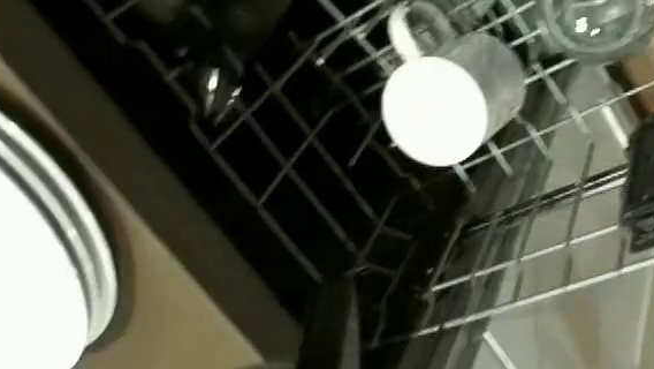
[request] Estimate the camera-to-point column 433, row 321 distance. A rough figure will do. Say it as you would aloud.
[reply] Sixty-nine centimetres
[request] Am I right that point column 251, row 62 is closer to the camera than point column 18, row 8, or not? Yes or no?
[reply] No
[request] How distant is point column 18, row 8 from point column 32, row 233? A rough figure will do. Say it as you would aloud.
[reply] Eleven centimetres
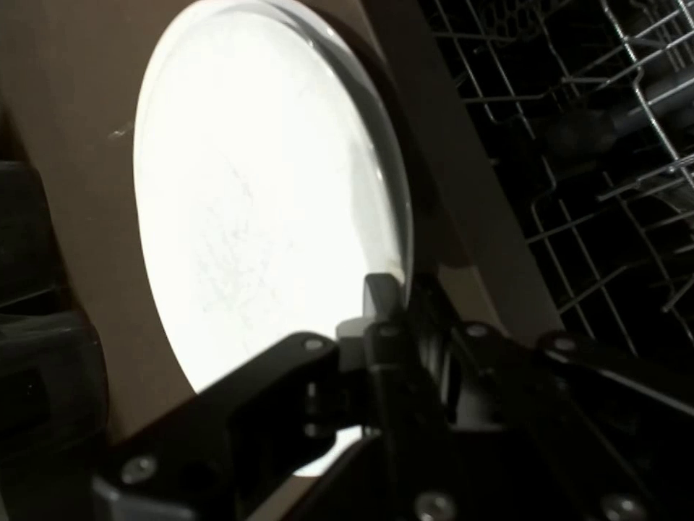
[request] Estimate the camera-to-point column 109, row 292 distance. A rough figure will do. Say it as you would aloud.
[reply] Forty-eight centimetres
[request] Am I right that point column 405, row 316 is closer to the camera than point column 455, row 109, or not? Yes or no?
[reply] Yes
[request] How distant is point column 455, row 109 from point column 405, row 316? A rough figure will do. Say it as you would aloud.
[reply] Eleven centimetres
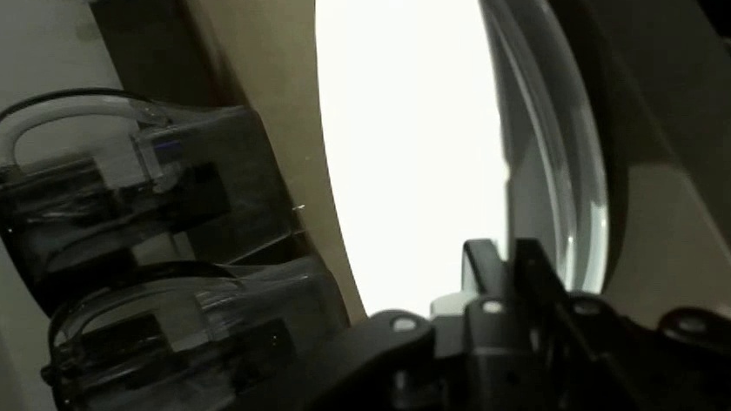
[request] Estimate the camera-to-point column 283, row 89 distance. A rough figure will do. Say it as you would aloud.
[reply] Fifty-four centimetres
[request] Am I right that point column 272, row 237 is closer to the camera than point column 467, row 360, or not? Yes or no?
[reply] No
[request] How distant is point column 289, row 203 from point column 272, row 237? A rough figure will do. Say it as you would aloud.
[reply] Five centimetres
